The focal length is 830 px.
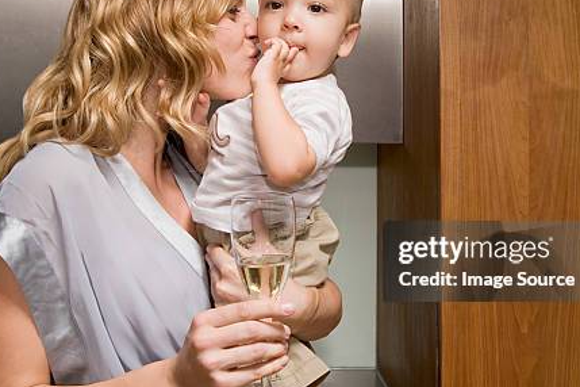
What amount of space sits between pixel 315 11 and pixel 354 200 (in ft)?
3.72

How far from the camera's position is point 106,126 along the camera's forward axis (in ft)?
3.90

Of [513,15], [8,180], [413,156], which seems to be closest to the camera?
[8,180]

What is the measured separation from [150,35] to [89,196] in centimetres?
25

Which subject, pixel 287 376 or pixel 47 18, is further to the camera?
pixel 47 18

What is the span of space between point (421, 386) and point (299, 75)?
0.87 m

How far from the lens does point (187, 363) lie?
958 millimetres

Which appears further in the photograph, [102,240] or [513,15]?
[513,15]

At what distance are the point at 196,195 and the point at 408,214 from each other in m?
0.86

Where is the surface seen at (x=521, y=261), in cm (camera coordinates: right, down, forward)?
(49, 14, 175)

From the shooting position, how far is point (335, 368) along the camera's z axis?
8.07ft

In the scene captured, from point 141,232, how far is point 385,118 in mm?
1002

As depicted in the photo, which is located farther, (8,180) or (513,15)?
(513,15)

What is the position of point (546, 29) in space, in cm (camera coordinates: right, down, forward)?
(53, -34, 171)

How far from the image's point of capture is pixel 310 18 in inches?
54.0

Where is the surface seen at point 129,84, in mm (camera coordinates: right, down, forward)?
(-236, -160, 1223)

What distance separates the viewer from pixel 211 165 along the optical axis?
1.31 metres

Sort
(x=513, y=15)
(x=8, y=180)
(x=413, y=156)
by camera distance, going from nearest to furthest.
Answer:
(x=8, y=180)
(x=513, y=15)
(x=413, y=156)

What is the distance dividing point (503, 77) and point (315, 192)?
1.99 ft

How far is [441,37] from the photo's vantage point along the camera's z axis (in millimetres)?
1703

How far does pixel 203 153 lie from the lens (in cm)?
137

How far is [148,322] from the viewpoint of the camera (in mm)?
1185

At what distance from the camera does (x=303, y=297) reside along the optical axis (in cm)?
124
